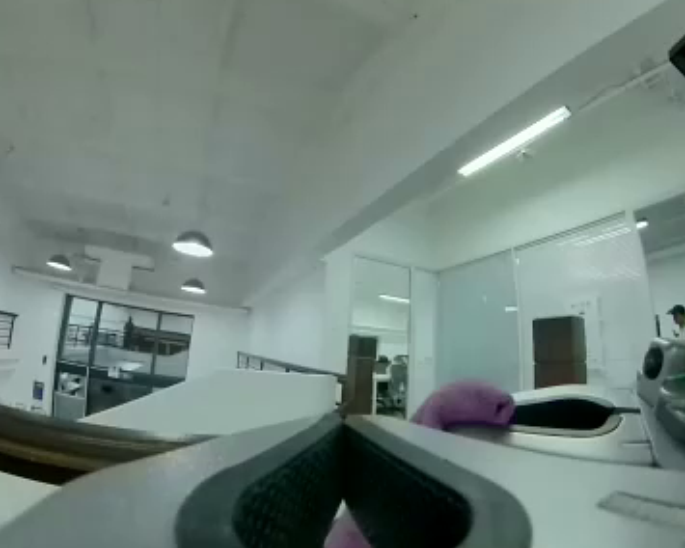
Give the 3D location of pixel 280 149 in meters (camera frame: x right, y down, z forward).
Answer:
(-0.756, -1.544, 3.384)

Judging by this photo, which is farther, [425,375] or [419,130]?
[425,375]

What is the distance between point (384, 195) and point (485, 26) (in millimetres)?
1120

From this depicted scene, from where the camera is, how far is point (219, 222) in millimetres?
4954

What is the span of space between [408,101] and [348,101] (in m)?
1.15

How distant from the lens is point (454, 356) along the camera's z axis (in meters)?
3.35

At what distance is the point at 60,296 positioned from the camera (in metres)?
5.00

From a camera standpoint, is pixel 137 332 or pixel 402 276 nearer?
pixel 402 276

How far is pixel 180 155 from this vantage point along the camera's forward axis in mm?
3346

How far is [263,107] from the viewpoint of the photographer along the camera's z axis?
109.46 inches

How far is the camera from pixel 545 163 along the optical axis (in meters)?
2.59

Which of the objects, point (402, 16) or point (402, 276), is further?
point (402, 276)

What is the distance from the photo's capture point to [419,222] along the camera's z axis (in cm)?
381.0

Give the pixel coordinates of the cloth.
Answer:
[462, 404]

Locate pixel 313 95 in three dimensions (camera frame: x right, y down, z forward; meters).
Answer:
(-0.282, -1.811, 2.666)

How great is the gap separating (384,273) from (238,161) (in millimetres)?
2418

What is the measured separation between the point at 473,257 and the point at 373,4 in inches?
109.08

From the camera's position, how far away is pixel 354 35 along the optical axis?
2.03 m
